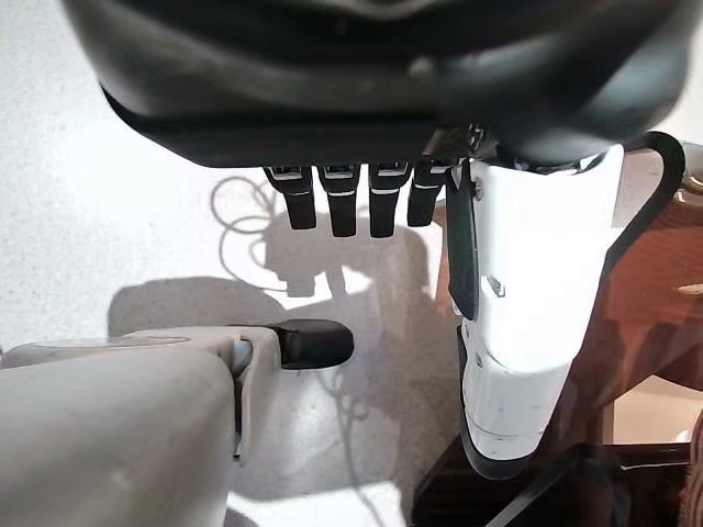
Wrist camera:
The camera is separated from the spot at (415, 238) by 52 centimeters.
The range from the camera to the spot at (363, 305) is 49 centimeters.
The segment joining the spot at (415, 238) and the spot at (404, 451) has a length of 29 centimeters.
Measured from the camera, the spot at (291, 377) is 46 centimeters away.
